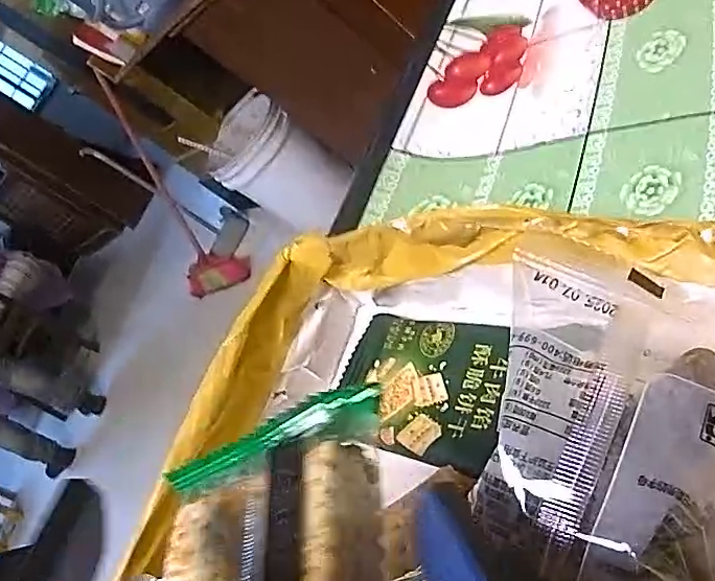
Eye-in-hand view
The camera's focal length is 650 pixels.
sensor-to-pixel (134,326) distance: 2.767 m
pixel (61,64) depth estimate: 1.945 m
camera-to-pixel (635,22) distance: 0.237 m
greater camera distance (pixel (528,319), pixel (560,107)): Pixel (560,107)
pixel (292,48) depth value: 1.421 m
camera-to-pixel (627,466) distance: 0.112 m
